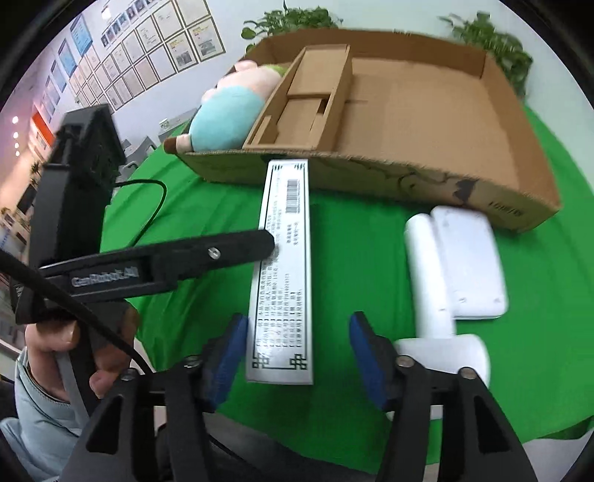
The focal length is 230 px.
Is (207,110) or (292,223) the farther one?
(207,110)

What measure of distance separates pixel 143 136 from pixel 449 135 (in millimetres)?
2685

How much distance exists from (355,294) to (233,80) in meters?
0.283

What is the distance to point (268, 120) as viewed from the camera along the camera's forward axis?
0.214 m

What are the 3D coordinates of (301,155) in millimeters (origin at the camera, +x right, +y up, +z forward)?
(5, 84, 179)

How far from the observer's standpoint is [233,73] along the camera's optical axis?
227mm

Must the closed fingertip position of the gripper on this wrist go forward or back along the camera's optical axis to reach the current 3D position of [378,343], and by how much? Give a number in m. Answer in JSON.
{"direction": "back", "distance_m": 0.038}

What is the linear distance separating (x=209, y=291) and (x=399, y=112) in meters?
0.321

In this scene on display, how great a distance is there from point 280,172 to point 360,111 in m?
0.187

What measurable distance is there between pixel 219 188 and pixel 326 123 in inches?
6.26

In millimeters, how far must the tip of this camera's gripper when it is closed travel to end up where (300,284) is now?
20

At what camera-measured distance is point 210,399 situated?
0.064 m

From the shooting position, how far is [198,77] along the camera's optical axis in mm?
1165

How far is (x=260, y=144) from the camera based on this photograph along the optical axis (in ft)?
0.689

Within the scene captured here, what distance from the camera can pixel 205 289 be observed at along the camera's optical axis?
0.675 ft

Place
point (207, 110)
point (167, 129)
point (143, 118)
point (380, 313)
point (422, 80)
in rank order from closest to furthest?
point (380, 313) → point (207, 110) → point (422, 80) → point (167, 129) → point (143, 118)

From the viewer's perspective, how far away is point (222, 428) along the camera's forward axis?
14.2cm

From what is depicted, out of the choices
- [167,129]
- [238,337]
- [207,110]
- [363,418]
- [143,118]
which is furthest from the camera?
[143,118]

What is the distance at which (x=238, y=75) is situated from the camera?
0.217 metres

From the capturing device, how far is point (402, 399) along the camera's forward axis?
5.9 cm

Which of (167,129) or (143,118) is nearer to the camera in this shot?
(167,129)

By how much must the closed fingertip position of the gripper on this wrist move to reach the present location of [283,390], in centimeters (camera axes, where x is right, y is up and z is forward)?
(-1.1, -6.7, 2.2)

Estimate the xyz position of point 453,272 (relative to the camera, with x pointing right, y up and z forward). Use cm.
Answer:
(12.3, -1.4, 14.7)

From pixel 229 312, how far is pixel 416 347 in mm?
152

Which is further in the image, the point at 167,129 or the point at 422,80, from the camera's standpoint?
the point at 167,129

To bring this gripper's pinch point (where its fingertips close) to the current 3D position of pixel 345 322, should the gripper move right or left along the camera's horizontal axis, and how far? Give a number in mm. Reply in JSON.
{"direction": "right", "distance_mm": 38}

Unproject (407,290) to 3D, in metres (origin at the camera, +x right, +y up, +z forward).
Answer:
(0.091, -0.029, 0.169)
